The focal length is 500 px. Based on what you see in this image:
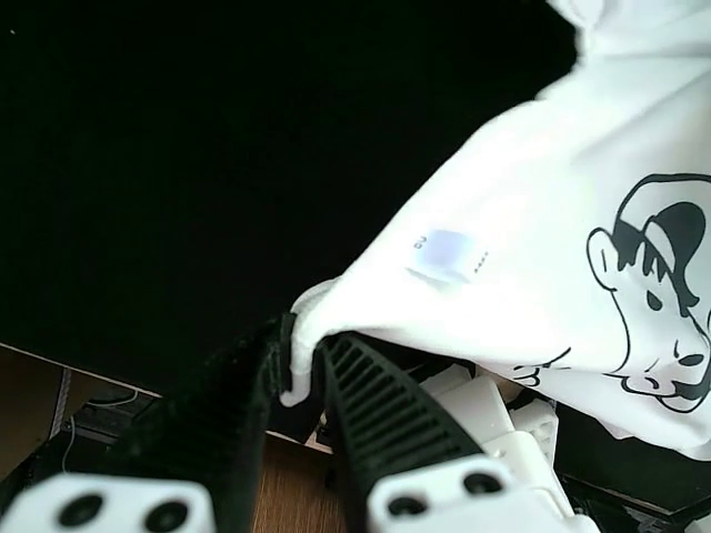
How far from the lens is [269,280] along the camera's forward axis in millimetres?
250

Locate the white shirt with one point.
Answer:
(534, 221)

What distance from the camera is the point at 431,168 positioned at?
21.9 cm

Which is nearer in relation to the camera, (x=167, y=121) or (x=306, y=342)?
(x=306, y=342)

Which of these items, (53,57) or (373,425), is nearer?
(373,425)

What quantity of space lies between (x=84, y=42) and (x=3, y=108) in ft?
0.179

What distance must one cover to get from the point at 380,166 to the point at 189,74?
0.091 metres

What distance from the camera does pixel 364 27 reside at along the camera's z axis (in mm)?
202

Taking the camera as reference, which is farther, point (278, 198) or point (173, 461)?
point (278, 198)

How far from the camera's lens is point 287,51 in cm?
20.9

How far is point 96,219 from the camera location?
249mm

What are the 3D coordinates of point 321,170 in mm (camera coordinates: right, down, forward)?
(-15, -43, 226)

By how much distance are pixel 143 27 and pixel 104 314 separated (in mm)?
146

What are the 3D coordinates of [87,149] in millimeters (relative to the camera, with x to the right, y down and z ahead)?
(-125, -55, 236)

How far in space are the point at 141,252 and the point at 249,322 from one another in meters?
0.064

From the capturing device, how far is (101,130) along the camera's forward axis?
0.232m

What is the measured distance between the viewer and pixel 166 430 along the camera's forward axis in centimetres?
8.6

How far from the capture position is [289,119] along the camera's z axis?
0.719ft
